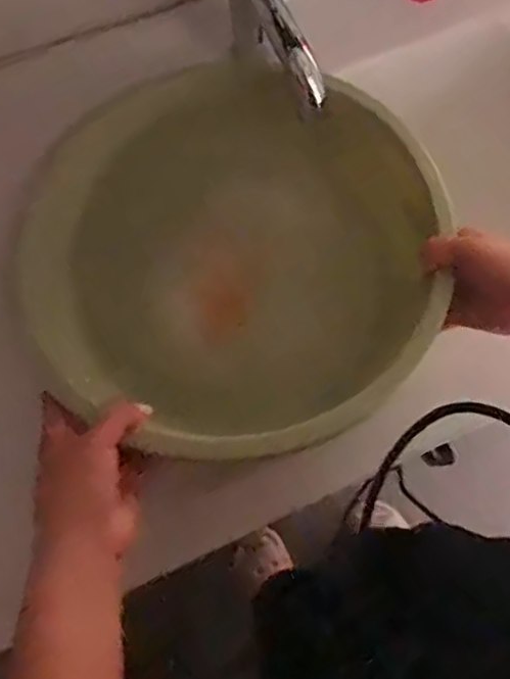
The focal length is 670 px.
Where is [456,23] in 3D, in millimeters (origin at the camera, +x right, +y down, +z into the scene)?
(218, -342, 669)

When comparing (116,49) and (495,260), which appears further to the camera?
(116,49)

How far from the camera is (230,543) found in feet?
1.540

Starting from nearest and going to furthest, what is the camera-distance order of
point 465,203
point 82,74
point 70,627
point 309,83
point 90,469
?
1. point 70,627
2. point 90,469
3. point 309,83
4. point 82,74
5. point 465,203

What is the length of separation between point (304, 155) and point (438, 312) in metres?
0.183

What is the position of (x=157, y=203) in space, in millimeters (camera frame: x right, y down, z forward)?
(-87, -123, 601)

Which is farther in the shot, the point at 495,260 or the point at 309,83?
the point at 309,83

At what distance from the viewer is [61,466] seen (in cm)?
44.4

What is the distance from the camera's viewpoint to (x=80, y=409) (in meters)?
0.462

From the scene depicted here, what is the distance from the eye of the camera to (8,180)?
1.925ft

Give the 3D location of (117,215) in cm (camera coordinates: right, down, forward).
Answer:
(-12.3, -11.2, 60.3)

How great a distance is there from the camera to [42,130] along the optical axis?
0.587 metres

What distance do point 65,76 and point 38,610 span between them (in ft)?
1.364

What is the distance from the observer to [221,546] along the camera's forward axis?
1.534 feet

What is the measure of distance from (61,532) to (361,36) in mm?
614

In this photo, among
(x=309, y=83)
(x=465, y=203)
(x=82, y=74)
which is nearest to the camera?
(x=309, y=83)

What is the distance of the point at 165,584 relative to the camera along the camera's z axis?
0.446 meters

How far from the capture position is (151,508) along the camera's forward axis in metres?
0.460

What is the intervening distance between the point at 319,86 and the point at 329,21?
0.944 feet

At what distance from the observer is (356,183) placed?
1.818ft

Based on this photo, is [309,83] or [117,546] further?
[309,83]

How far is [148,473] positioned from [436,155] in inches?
21.13

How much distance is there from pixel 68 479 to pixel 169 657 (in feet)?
0.384
